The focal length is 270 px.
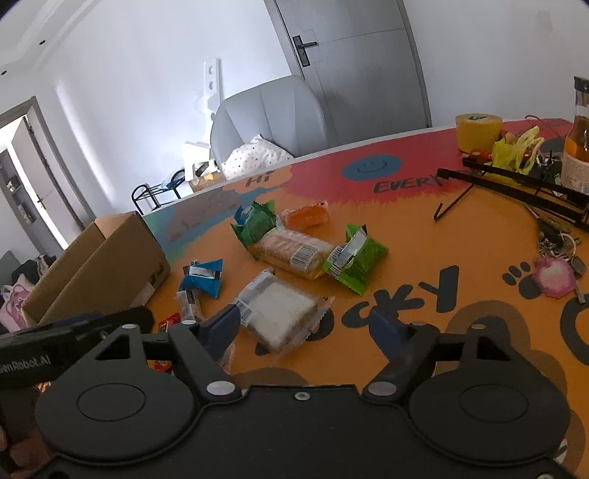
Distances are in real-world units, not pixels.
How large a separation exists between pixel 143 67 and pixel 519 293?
2499 mm

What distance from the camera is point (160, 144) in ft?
6.619

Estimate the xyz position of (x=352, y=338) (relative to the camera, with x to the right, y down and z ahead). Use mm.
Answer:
(38, 71, 197)

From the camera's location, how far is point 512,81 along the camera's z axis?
605 mm

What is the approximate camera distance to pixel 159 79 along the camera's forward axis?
1667 mm

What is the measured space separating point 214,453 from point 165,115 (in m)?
2.382

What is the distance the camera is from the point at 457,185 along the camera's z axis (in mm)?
302

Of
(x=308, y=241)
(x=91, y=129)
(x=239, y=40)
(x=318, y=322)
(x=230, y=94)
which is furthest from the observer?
(x=91, y=129)

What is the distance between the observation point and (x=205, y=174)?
1.901 m

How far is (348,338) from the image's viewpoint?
0.198 metres

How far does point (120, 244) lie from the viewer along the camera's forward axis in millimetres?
276

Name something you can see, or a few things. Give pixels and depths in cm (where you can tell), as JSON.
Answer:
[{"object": "pink charm", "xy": [552, 276]}, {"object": "white pack", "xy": [279, 306], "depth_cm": 21.5}, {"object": "black rack", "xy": [515, 188]}, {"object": "bottle", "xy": [578, 147]}, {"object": "yellow tape roll", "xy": [478, 130], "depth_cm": 31.8}]

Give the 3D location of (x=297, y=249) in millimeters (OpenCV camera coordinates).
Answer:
(-4, 6, 261)

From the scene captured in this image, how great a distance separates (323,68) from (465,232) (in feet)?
5.887

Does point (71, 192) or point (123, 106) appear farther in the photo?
point (71, 192)

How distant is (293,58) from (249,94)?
0.841 metres

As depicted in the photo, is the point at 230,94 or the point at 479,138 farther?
the point at 230,94

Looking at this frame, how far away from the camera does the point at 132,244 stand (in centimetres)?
29.1
